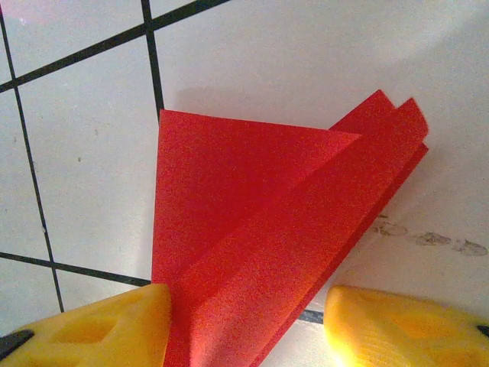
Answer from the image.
[INFO] the red paper at pixel (265, 204) left-right offset: 4 mm right
[INFO] up-down alignment to the red paper at pixel (265, 204), tool frame: 27 mm up
